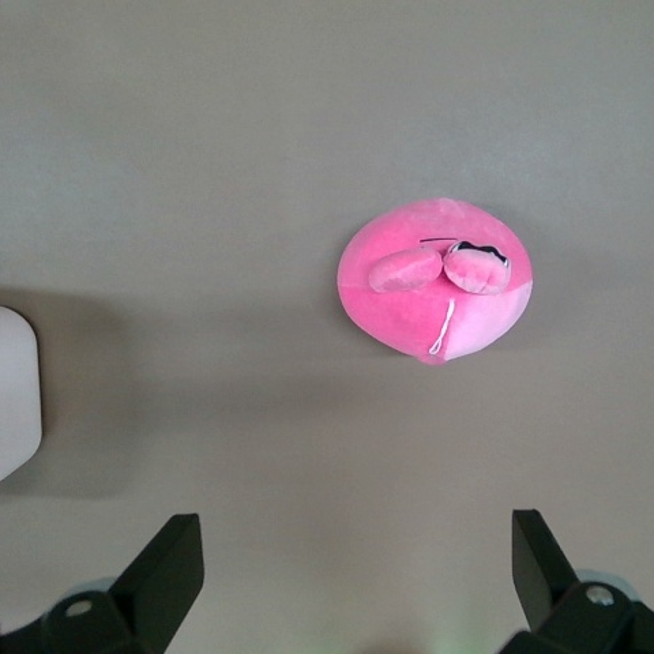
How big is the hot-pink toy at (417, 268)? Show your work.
True span ≈ 17.3 cm
Edges: (354, 237), (516, 318)
Span in pixels = √((516 − 354)² + (318 − 237)²) = 181 px
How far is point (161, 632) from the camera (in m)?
0.12
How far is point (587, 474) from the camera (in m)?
0.64
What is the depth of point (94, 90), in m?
0.56
